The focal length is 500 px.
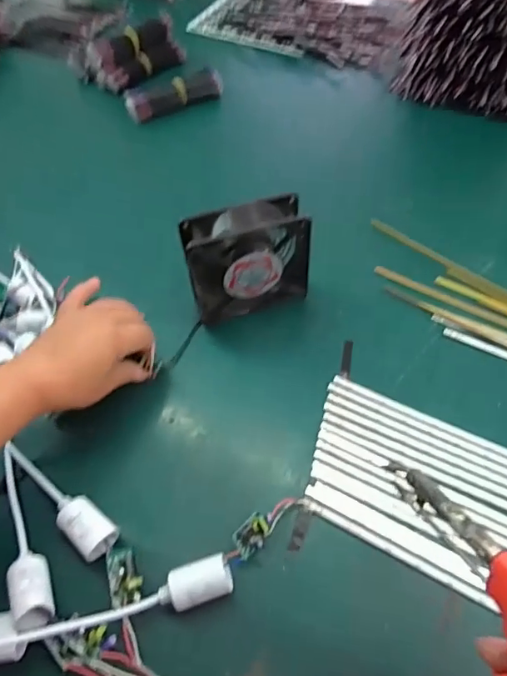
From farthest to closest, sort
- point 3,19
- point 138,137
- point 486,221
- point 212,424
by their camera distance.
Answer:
point 3,19, point 138,137, point 486,221, point 212,424

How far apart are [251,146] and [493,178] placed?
0.376 metres

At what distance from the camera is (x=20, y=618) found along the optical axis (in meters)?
0.355

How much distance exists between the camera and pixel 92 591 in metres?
0.390

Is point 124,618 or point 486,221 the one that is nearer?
point 124,618

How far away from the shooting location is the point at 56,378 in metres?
0.397

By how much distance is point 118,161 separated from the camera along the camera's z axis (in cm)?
75.0

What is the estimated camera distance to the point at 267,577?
39.2 cm

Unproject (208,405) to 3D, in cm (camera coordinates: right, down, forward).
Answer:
(-4.3, 6.6, 49.0)

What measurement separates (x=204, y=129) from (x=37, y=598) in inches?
27.29

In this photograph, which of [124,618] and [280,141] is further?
[280,141]

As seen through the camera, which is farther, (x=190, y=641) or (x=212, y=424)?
(x=212, y=424)

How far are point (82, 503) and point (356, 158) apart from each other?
63.6 cm

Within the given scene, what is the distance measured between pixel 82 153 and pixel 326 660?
0.702 metres

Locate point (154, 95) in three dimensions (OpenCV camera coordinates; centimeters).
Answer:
(-15.1, -37.3, 76.9)

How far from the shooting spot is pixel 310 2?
0.950 metres

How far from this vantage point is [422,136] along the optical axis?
76.4 centimetres

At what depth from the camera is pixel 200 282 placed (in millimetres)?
504

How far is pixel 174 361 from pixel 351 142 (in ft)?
1.632

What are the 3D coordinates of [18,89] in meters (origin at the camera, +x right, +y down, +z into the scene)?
(-0.406, -0.431, 0.876)

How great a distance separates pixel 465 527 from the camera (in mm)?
284

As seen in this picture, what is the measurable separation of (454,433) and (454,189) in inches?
17.05

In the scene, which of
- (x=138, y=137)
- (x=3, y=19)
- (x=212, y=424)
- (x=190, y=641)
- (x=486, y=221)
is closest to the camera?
(x=190, y=641)
